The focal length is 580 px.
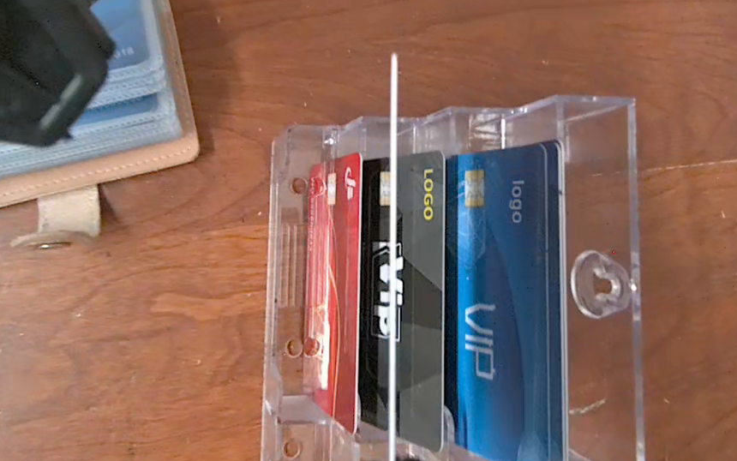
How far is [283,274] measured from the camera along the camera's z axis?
24.2 centimetres

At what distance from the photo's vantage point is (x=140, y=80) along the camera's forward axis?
205mm

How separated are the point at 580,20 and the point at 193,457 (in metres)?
0.244

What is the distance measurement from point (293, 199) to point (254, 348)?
0.191 feet

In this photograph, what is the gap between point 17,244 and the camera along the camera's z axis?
0.755ft

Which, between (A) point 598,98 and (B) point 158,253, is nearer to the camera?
(B) point 158,253

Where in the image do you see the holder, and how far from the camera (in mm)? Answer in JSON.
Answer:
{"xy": [140, 82], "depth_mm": 206}

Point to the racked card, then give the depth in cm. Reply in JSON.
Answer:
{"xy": [506, 312], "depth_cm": 17.0}

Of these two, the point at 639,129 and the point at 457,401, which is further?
the point at 639,129

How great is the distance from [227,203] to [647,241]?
0.628 ft

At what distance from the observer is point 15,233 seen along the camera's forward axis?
0.231 metres

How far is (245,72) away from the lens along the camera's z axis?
0.240 m

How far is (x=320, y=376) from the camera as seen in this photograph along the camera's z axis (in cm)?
22.6

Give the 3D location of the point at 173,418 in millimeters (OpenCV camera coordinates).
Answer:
(-76, 67, 239)

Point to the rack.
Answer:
[599,332]

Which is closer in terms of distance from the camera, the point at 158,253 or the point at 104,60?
the point at 104,60

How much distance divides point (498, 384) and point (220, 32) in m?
0.169

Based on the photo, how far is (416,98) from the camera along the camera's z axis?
0.249 meters

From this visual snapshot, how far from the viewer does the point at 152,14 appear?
21.0 centimetres

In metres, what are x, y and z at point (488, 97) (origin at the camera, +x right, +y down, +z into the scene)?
(0.054, -0.057, 0.254)
